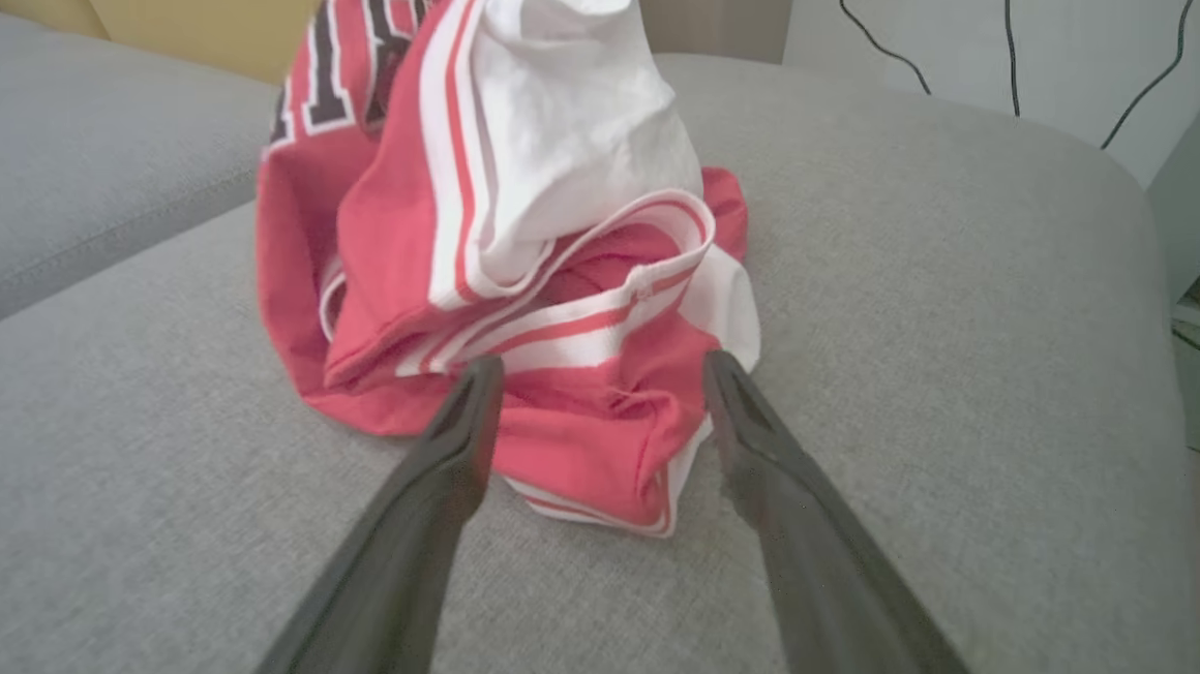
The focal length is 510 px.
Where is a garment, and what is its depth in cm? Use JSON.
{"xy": [501, 220], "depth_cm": 12.4}
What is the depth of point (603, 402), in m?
0.13
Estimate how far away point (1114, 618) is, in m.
0.13
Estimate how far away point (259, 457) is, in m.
0.16
